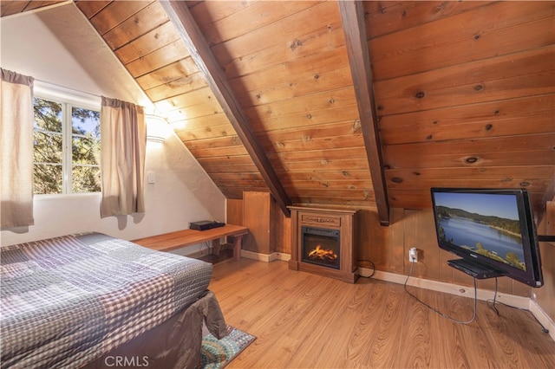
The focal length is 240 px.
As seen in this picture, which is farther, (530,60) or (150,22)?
(150,22)

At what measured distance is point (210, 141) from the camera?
9.80 ft

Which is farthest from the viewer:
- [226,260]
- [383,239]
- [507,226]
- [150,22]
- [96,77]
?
[226,260]

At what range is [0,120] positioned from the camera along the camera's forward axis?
180cm

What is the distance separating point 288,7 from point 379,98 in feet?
2.94

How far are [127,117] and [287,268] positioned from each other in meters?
2.61

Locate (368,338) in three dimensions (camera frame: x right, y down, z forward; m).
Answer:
(0.68, 1.15, 1.80)

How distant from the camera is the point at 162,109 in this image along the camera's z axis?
2895 mm

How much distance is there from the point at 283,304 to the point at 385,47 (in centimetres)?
225

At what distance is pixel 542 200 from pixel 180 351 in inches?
118

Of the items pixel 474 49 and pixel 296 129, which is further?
pixel 296 129

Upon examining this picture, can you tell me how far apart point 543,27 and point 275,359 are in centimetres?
246

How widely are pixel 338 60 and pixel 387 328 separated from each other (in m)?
2.09

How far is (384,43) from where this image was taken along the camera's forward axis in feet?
5.05

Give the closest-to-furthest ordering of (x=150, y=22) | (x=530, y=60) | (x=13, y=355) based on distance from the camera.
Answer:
(x=13, y=355)
(x=530, y=60)
(x=150, y=22)

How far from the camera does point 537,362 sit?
156 centimetres

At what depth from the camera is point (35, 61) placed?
6.59 ft

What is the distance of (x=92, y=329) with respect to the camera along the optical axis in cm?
105

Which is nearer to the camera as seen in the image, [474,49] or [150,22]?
[474,49]

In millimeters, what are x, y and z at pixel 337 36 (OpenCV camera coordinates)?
(400, -982, 1590)

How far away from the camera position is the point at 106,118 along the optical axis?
2.42 m

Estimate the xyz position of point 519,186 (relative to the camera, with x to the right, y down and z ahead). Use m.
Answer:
(2.02, 0.02, 2.01)

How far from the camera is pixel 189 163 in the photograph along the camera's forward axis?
336 centimetres
